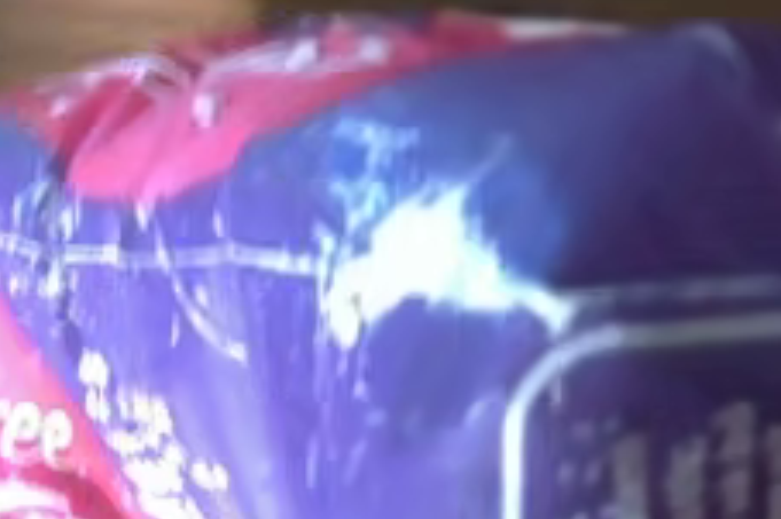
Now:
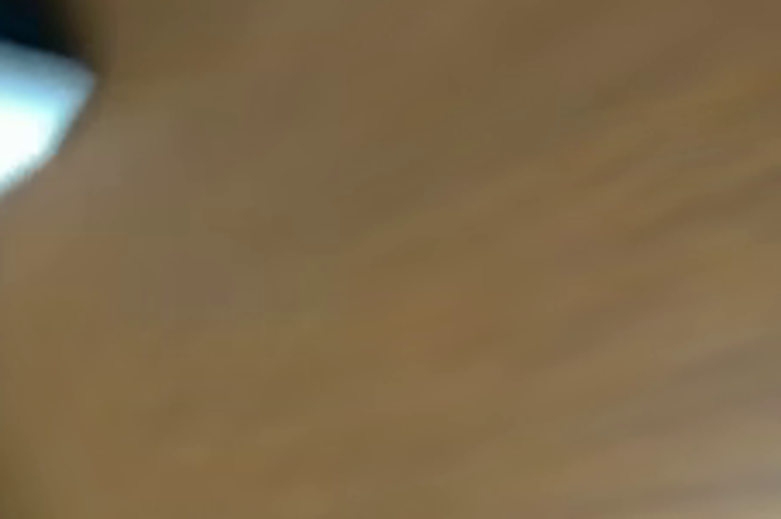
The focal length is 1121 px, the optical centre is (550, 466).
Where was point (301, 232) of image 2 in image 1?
out of view
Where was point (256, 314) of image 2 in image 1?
out of view
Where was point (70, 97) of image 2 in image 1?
out of view
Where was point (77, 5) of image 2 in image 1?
out of view
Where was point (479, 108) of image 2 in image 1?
out of view
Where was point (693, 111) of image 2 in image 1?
out of view
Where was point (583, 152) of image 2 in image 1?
out of view
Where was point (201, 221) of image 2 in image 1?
out of view
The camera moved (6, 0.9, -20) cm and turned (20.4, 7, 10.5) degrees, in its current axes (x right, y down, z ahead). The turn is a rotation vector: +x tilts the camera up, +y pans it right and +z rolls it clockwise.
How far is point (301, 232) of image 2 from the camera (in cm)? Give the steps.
Same point in image 1: out of view, so can't triangulate
Depth by eye ~ 29.4 cm
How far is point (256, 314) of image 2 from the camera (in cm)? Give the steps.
Same point in image 1: out of view, so can't triangulate
Depth by eye ~ 31.0 cm
